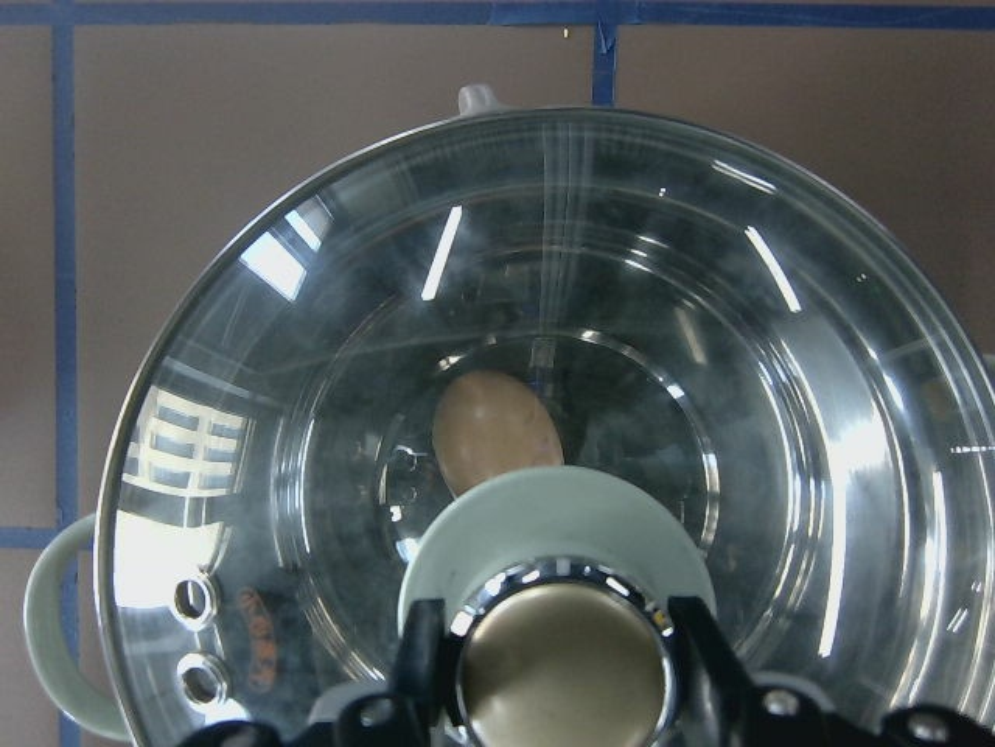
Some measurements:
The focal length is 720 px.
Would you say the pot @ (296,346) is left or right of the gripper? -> Pretty sure it's left.
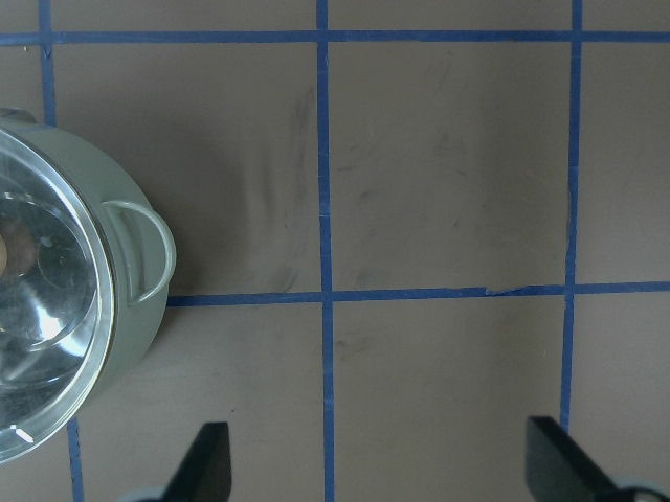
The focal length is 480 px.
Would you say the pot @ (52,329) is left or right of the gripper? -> Pretty sure it's left.
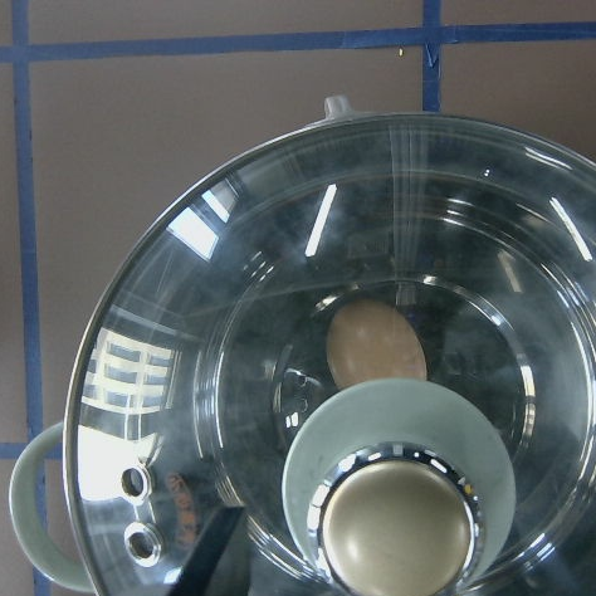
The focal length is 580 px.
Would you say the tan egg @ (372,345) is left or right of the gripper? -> Pretty sure it's left.
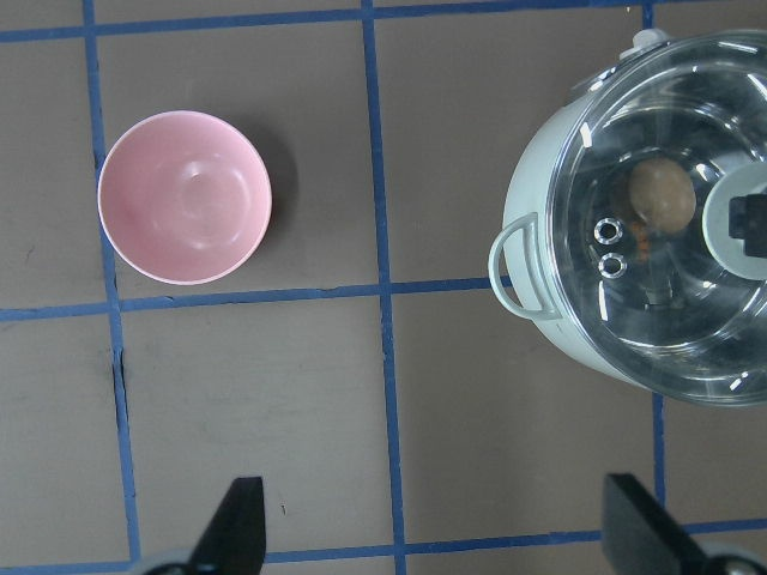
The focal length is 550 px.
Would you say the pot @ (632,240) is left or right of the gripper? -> Pretty sure it's right.
